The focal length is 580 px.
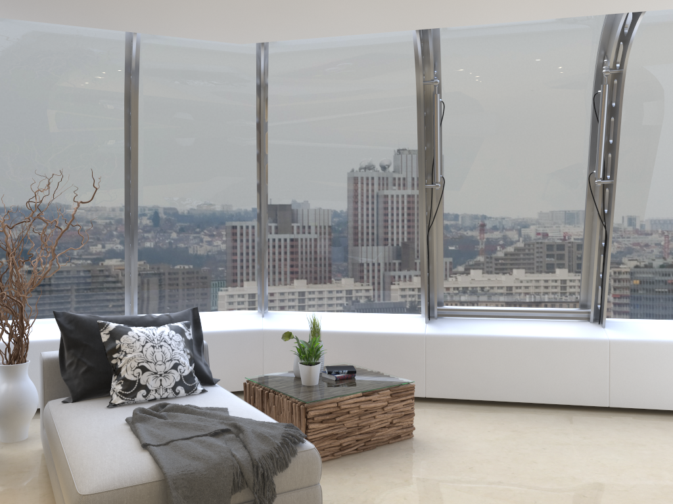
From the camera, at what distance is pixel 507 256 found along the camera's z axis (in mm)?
5428

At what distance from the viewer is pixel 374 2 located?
3.51 m

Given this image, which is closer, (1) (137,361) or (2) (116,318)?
(1) (137,361)

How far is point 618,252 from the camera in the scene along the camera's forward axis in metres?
5.21

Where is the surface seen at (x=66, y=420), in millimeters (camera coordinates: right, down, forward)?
(-1551, 973, 3350)

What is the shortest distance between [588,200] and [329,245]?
2.40 m

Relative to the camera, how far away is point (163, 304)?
5.75 metres

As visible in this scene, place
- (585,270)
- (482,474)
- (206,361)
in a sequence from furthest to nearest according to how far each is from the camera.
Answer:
(585,270), (206,361), (482,474)

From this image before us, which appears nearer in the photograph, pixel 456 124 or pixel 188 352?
pixel 188 352

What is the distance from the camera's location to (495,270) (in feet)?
18.0

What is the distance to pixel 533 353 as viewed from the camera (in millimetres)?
5057

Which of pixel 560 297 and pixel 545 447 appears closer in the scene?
pixel 545 447

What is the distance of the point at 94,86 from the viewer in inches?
195

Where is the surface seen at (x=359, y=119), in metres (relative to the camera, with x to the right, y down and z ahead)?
(0.21, -1.21, 5.33)

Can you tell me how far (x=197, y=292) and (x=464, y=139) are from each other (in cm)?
297

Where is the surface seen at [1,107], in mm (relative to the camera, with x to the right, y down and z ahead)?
(-2751, -1185, 4788)

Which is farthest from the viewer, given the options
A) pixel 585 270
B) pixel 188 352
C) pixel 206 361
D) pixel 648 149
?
pixel 585 270

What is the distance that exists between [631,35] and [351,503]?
12.4ft

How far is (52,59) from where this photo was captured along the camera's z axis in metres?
4.73

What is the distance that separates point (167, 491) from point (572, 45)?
4.34 meters

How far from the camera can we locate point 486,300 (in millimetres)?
5599

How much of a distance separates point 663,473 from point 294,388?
2.43m

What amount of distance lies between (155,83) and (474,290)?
348cm
